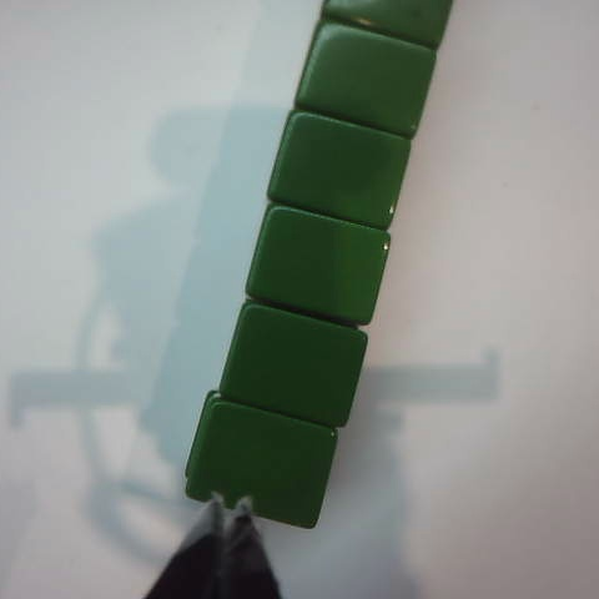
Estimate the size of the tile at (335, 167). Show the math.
True size ≈ 4.3 cm
Opposite edges: (277, 153), (400, 184)
Apparent size = √((400 − 277)² + (184 − 153)²) = 127 px
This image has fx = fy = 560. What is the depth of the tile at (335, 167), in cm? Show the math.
Depth = focal length × true size / apparent size = 560 × 4.3 / 127 = 19.0 cm
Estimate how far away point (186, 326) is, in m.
0.230
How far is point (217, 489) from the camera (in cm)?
18.3
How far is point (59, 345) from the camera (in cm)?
22.7
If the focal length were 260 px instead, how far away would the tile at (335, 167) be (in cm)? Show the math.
Depth = focal length × true size / apparent size = 260 × 4.3 / 127 = 8.8 cm
